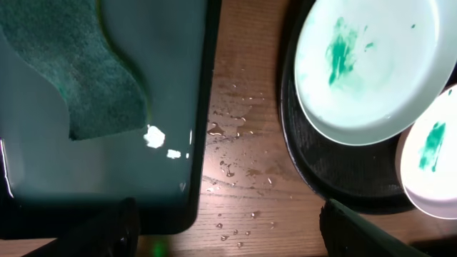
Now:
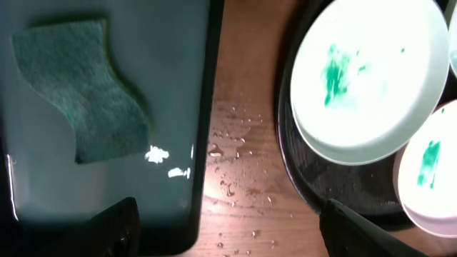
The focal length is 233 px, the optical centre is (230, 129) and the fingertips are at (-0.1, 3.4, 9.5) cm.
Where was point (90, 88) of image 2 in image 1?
[83, 59]
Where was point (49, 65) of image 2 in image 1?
[37, 32]
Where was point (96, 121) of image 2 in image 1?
[89, 95]
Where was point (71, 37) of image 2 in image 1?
[60, 2]
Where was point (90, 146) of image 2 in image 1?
[84, 121]
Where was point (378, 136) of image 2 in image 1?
[383, 116]
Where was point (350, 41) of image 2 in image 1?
[358, 14]
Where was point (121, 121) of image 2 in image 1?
[117, 95]
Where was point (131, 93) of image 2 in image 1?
[126, 66]
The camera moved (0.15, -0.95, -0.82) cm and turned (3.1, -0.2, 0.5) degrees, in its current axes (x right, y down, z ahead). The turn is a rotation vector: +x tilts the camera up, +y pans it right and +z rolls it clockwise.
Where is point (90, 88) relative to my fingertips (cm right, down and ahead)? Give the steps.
Match in image 1: (83, 59)
Lens distortion: small
Corrected for the turn = (83, 59) rotated by (-3.1, 0.2, -0.5) degrees = (86, 74)
Shift in y = 74 − 88 = -14 px
Pixels from centre = 74 − 129 = -55 px
Depth = (focal length × move down − pixels from centre × move ahead) ÷ shift = (233 × (-0.95) − (-55) × (-0.82)) ÷ (-14) = (-221.35 − 45.1) ÷ (-14) = -266.45 ÷ (-14) = 19.0 cm
Right of the camera = (x − centre x) × depth ÷ focal length = (90 − 230) × 19.0 ÷ 233 = -11.4 cm
Down from the camera = (y − centre y) × depth ÷ focal length = (88 − 129) × 19.0 ÷ 233 = -3.3 cm
From the fingertips = (right, down, depth) − fingertips = (-11.4, -3.3, 19.0) − (-0.1, 3.4, 9.5) = (-11.3, -6.7, 9.5) cm
Between the fingers? no
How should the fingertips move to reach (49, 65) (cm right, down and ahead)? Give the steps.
Match in image 1: (37, 32)
Lens distortion: small
Corrected for the turn = (37, 32) rotated by (-3.1, 0.2, -0.5) degrees = (42, 48)
Shift in y = 48 − 65 = -17 px
Pixels from centre = 48 − 129 = -81 px
Depth = (focal length × move down − pixels from centre × move ahead) ÷ shift = (233 × (-0.95) − (-81) × (-0.82)) ÷ (-17) = (-221.35 − 66.42) ÷ (-17) = -287.77 ÷ (-17) = 16.9 cm
Right of the camera ≈ -13.3 cm
Down from the camera ≈ -4.7 cm
From the fingertips = (right, down, depth) − fingertips = (-13.3, -4.7, 16.9) − (-0.1, 3.4, 9.5) = (-13.2, -8.1, 7.4) cm
Between the fingers? no
